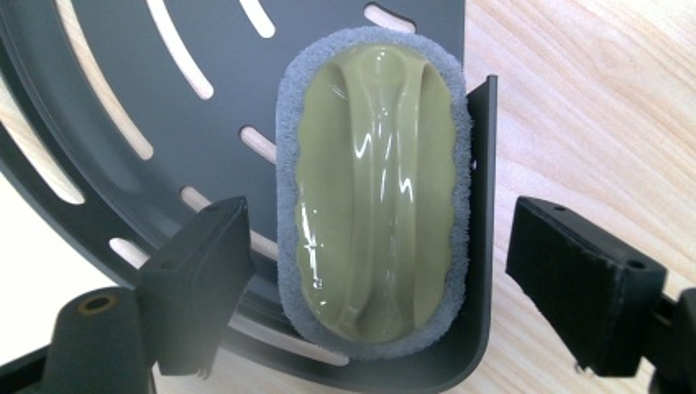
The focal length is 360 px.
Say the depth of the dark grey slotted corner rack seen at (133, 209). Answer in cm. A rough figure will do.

Close to 17 centimetres.

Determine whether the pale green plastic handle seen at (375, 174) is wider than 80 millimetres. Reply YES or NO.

NO

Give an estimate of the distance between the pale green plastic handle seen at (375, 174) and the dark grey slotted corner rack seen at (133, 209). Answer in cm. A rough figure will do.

Somewhere around 12 centimetres.

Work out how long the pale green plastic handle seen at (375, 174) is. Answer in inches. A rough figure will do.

Roughly 4 inches at its longest.

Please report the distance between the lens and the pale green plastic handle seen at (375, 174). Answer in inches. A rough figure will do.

5 inches, roughly.

